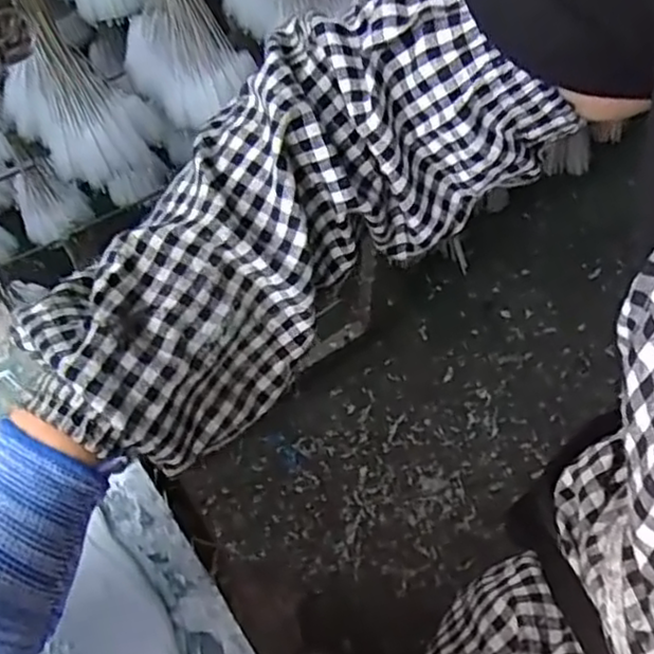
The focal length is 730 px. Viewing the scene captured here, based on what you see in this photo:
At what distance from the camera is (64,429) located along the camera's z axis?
0.288 m

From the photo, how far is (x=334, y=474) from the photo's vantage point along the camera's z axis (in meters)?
1.127

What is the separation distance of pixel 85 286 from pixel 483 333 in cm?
102.7

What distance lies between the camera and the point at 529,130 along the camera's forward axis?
33.1 cm

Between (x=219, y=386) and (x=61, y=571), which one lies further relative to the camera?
(x=219, y=386)

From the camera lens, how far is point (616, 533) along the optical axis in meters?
0.378

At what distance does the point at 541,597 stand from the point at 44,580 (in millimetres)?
287

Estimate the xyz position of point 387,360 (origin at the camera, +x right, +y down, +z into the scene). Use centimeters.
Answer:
(10.4, 6.0, 125.7)

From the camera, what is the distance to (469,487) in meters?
1.117

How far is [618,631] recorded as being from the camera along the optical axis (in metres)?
0.342

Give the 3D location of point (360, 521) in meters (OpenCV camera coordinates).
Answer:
(0.050, 0.295, 1.080)

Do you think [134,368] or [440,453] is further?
[440,453]

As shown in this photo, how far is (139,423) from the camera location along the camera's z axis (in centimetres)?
29.4

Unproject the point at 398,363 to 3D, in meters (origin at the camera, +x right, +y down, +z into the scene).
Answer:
(0.122, 0.066, 1.254)

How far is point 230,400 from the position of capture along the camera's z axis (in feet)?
1.111

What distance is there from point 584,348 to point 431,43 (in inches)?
40.88

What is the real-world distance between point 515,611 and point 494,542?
0.672m

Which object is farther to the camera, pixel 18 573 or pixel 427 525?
pixel 427 525

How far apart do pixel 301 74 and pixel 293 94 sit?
19 millimetres

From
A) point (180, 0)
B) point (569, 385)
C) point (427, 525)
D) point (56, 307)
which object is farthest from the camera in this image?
point (569, 385)

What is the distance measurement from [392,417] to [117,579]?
2.814 ft

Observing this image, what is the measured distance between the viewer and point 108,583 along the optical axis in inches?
14.03

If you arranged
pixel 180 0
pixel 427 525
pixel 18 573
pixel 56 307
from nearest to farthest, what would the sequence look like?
pixel 18 573 < pixel 56 307 < pixel 180 0 < pixel 427 525
